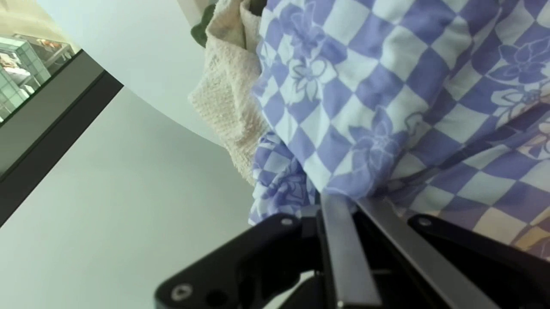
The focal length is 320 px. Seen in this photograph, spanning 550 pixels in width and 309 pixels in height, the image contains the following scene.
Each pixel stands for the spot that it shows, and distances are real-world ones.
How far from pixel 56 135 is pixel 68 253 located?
576mm

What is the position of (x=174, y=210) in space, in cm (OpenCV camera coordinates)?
(-33.1, 17.7, 102.0)

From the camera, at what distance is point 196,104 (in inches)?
10.50

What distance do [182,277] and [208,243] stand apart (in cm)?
92.9

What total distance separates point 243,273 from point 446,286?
53 mm

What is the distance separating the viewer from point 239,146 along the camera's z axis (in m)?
0.273

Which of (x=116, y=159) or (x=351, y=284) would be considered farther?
(x=116, y=159)

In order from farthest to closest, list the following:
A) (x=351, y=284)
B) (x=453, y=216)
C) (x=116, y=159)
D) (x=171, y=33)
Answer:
(x=116, y=159) → (x=171, y=33) → (x=453, y=216) → (x=351, y=284)

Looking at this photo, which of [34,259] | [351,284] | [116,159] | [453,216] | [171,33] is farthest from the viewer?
[116,159]

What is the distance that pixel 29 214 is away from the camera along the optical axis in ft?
3.303

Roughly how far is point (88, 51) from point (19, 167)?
84.5 centimetres

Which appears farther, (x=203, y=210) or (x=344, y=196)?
(x=203, y=210)

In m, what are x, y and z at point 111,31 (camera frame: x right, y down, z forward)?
(-0.298, -0.227, 0.569)

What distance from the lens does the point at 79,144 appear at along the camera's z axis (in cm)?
117.2

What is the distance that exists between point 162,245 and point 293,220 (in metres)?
0.942

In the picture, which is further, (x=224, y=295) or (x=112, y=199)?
(x=112, y=199)

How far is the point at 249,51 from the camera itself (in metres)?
0.237

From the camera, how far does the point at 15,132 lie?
1283 millimetres

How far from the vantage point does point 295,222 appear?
11.6cm

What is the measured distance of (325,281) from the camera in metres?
0.087

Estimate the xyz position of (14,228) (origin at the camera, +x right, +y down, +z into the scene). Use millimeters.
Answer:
(-814, 224, 981)

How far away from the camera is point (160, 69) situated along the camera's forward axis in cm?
60.6

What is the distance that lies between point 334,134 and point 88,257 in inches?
40.30
